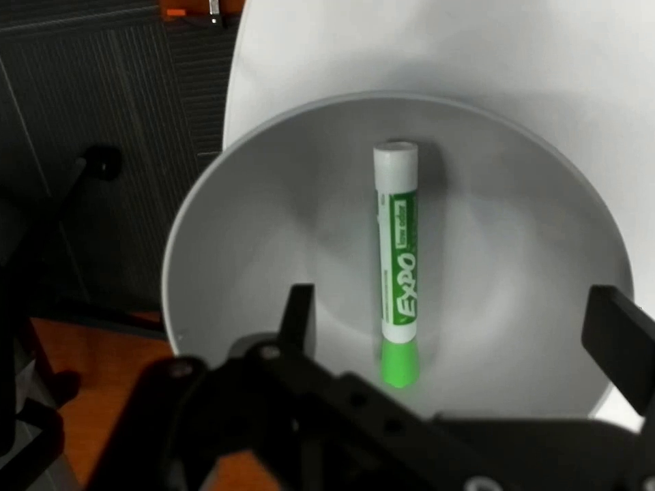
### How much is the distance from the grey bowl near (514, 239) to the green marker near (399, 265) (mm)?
55 mm.

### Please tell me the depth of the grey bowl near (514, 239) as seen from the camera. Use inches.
8.7 in.

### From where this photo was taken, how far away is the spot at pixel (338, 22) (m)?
0.196 m.

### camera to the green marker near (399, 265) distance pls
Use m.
0.214 m.

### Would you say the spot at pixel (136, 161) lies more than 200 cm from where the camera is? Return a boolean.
False

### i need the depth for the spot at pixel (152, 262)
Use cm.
113.1 cm.

